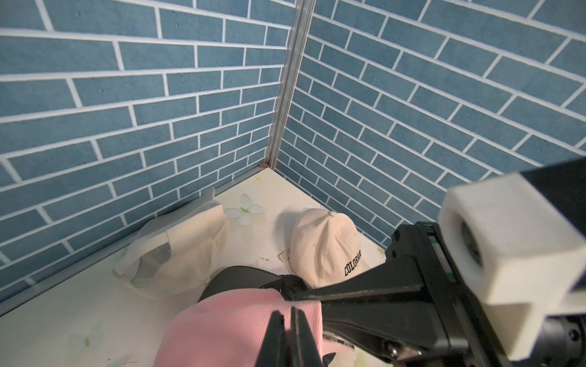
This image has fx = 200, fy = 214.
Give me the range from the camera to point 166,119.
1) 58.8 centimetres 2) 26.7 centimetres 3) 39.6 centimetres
3
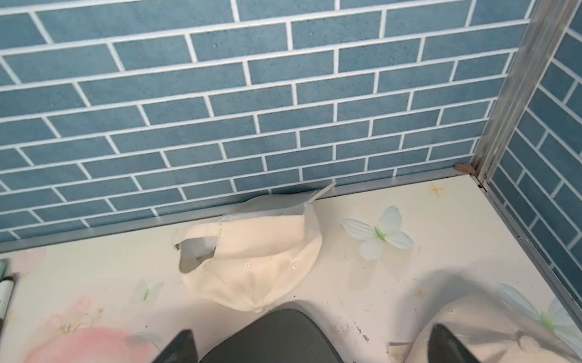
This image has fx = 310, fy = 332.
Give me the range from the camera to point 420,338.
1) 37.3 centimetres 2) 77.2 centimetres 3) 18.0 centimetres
1
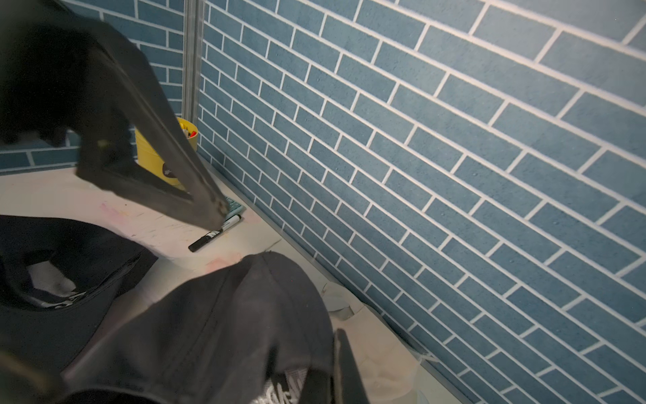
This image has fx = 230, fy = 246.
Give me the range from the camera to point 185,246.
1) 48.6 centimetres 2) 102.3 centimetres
1
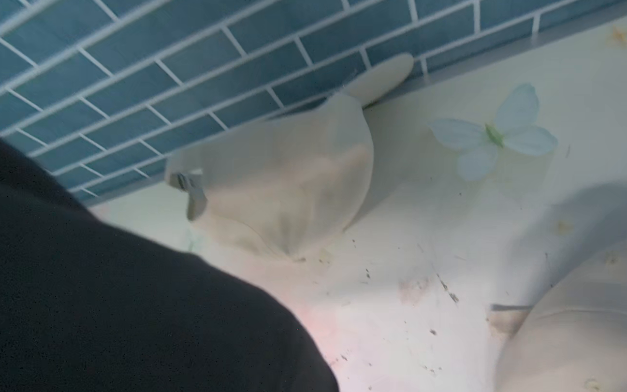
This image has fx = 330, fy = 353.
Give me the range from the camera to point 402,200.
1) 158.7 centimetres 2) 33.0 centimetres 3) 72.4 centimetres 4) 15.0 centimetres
2
